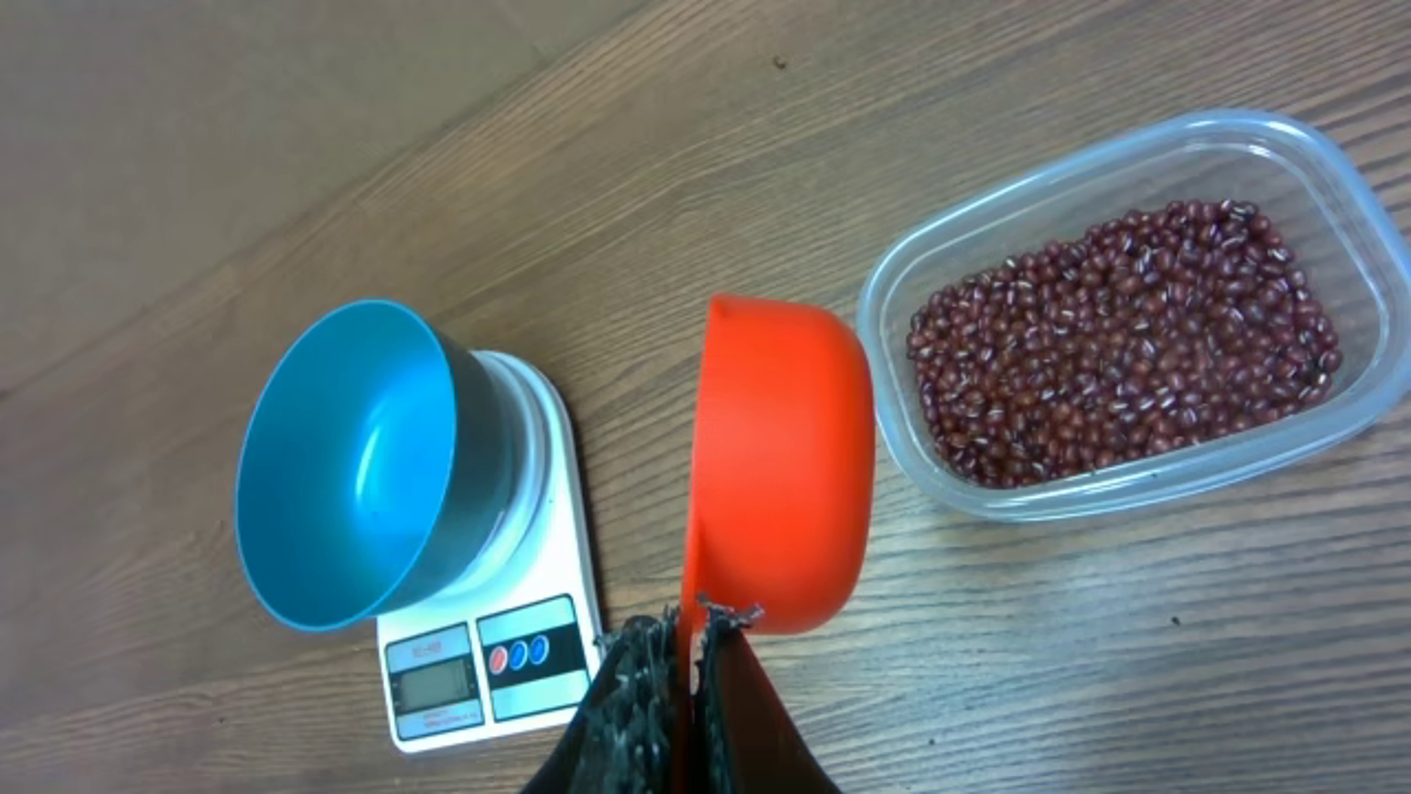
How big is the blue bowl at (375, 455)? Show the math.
Real size ≈ 16.4 cm
Edges: (269, 609), (457, 347)
Apparent size = √((457 − 269)² + (609 − 347)²) = 322 px
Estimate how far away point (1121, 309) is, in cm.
26.0
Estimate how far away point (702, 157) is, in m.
0.424
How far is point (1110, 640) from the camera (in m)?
0.274
